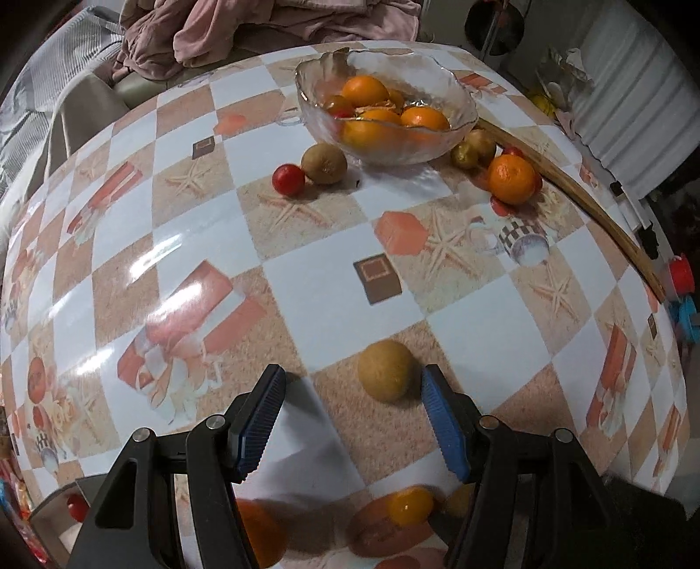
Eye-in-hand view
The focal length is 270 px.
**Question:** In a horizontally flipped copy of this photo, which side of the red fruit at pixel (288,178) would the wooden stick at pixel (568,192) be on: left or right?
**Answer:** left

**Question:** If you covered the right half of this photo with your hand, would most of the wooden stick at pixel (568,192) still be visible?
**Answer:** no

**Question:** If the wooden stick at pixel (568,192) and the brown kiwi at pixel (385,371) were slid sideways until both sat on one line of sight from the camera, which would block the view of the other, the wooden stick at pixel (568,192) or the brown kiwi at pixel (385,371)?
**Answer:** the brown kiwi

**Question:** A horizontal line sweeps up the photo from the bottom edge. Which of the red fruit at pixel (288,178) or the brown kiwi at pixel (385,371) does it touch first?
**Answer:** the brown kiwi

